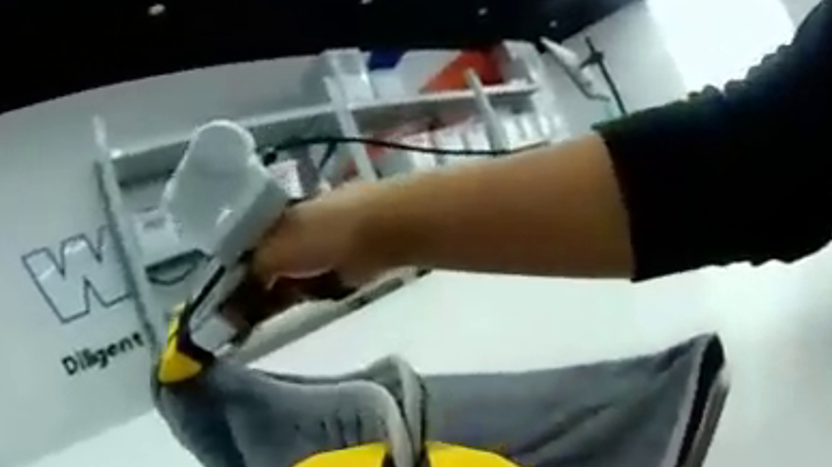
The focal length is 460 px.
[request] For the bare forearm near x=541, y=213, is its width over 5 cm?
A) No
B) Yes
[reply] B) Yes
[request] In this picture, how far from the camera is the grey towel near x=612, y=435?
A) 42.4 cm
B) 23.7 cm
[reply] B) 23.7 cm
